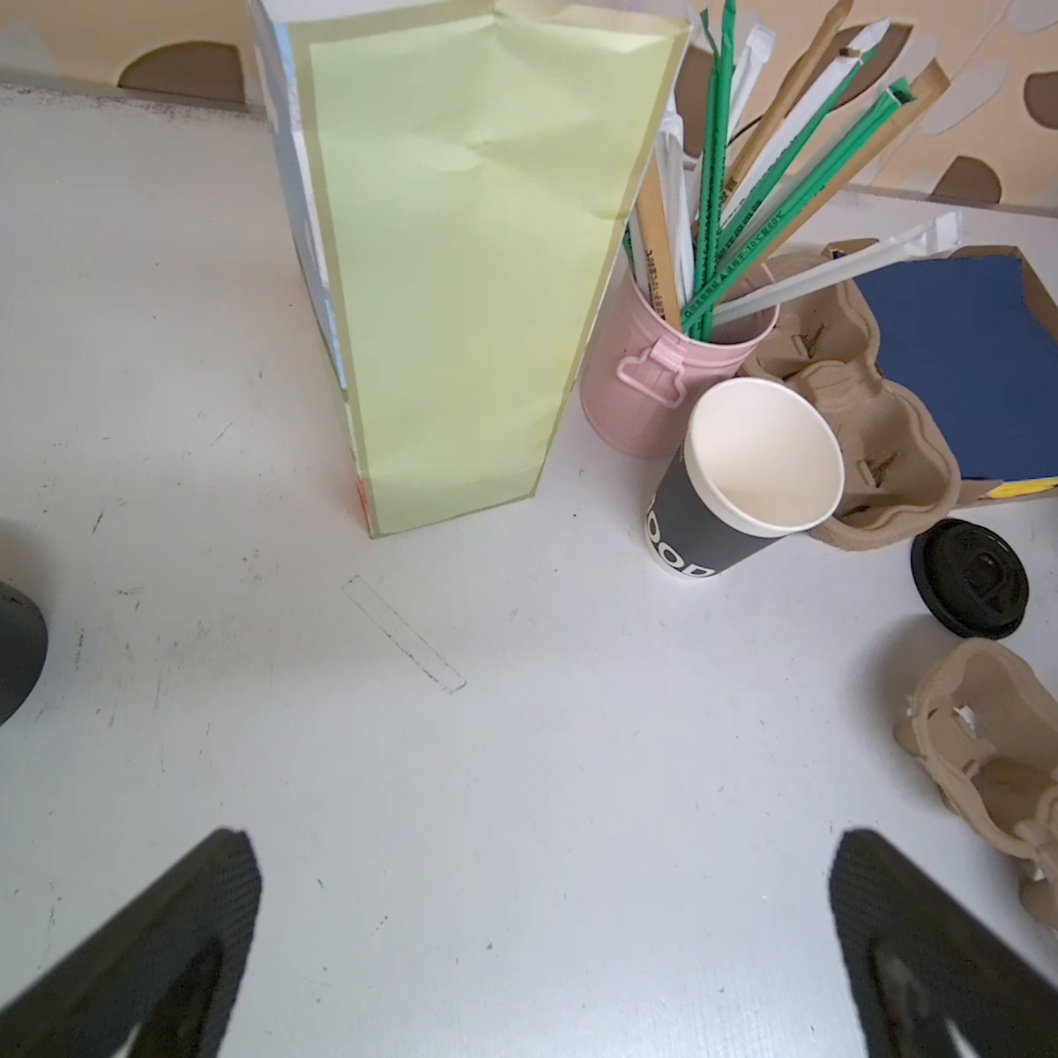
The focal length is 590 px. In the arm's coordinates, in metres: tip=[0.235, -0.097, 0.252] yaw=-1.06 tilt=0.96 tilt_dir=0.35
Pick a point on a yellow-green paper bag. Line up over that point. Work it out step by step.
Yellow-green paper bag: at (465, 119)
Spot straight below the gripper: (436, 859)
Gap right in the image: about -0.022 m, after correcting for the viewing angle (in raw pixels, the point is right of the landing spot)
Gap up in the image: about 0.171 m
Image right, in the arm's axes = (cos(yaw), sin(yaw)) = (cos(-1.06), sin(-1.06)) = (0.489, -0.872)
Image up, in the arm's axes = (-sin(yaw), cos(yaw)) = (0.872, 0.489)
Move = gap right * image right + gap up * image up = -0.022 * (0.489, -0.872) + 0.171 * (0.872, 0.489) = (0.138, 0.103) m
Goal = tip + move = (0.235, -0.097) + (0.138, 0.103) = (0.373, 0.006) m
Length of the move = sqrt(0.138^2 + 0.103^2) = 0.172 m
Already lined up (within 0.02 m)? 0.172 >= 0.02, so no
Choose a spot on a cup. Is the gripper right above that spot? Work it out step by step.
Cup: at (753, 482)
Spot straight below the gripper: (436, 859)
Gap right in the image: about 0.144 m
Gap up in the image: about 0.163 m
Image right, in the arm's axes = (cos(yaw), sin(yaw)) = (cos(-1.06), sin(-1.06)) = (0.489, -0.872)
Image up, in the arm's axes = (-sin(yaw), cos(yaw)) = (0.872, 0.489)
Move = gap right * image right + gap up * image up = 0.144 * (0.489, -0.872) + 0.163 * (0.872, 0.489) = (0.213, -0.046) m
Goal = tip + move = (0.235, -0.097) + (0.213, -0.046) = (0.448, -0.143) m
Length of the move = sqrt(0.213^2 + (-0.046)^2) = 0.218 m
Lined up (within 0.02 m)? 0.218 >= 0.02, so no
